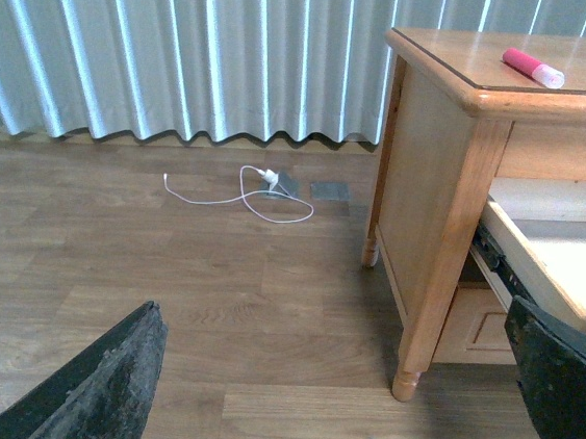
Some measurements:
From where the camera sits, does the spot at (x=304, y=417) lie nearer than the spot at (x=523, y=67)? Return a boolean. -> False
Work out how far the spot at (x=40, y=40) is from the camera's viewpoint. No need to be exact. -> 141 cm.
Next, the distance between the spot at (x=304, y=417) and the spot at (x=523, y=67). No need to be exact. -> 56 cm.
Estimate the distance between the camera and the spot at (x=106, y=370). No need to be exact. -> 7 cm.
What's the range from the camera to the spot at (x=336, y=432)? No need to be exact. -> 63 cm.
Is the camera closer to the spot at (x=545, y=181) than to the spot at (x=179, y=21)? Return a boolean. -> True
